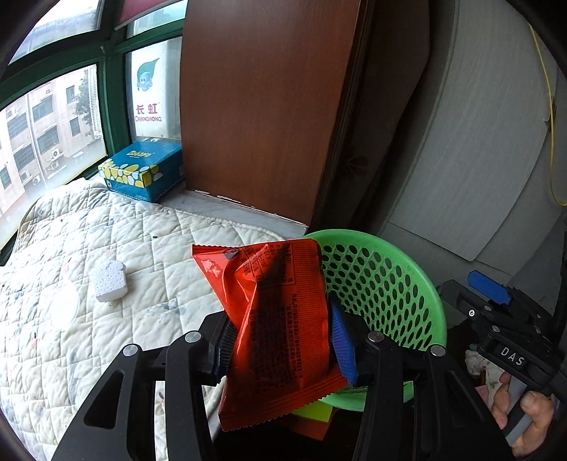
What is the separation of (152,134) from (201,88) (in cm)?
71.8

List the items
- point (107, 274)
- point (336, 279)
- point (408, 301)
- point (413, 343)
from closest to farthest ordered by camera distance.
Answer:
1. point (107, 274)
2. point (413, 343)
3. point (408, 301)
4. point (336, 279)

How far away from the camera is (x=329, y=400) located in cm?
16.5

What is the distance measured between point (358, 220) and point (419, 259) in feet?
0.875

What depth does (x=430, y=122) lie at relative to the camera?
37.7cm

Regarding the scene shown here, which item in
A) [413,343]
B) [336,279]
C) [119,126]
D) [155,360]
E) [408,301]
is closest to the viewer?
[155,360]

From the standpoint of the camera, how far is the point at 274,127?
0.312m

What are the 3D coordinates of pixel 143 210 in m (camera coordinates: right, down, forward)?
(-0.297, -0.065, 0.393)

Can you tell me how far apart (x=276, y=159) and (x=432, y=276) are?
27.09 inches

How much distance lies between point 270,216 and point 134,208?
0.996ft

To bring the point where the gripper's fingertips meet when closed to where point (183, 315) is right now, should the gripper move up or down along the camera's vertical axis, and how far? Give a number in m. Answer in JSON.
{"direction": "down", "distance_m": 0.065}

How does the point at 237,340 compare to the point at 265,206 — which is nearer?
the point at 237,340

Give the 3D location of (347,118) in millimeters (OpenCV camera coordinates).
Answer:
(99, -187, 285)

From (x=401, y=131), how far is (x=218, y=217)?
22.57 inches

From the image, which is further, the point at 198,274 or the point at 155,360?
the point at 198,274

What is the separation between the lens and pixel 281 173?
0.368m

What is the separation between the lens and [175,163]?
0.440 metres

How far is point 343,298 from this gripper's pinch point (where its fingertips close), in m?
0.333

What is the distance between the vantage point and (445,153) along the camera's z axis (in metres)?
0.396

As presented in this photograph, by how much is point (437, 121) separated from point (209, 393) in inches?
25.98

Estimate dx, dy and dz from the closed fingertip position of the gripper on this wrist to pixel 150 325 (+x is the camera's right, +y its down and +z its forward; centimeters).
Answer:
(-18.0, 7.9, 11.1)

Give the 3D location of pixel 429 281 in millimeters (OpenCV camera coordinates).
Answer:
(234, 64, 288)

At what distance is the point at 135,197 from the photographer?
41.8 centimetres

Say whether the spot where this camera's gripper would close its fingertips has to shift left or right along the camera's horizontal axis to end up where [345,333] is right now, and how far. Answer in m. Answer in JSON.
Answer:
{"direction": "right", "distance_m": 0.026}

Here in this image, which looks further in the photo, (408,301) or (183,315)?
(408,301)

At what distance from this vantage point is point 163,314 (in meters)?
0.256

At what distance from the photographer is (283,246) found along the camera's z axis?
0.340 ft
